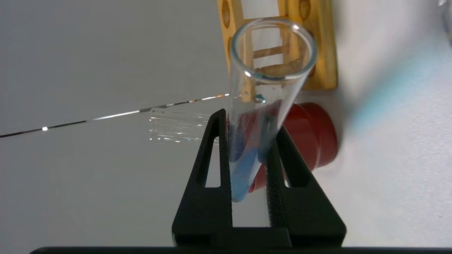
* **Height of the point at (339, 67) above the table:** 0.0 centimeters.
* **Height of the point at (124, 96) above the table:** 21.1 centimeters.
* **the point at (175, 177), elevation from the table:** 16.3 centimeters.
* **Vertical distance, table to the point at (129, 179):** 23.7 centimeters.
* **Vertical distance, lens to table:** 14.8 centimeters.
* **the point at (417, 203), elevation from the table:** 0.0 centimeters.
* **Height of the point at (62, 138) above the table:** 31.6 centimeters.
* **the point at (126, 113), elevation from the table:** 21.6 centimeters.
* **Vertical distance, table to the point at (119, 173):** 25.1 centimeters.
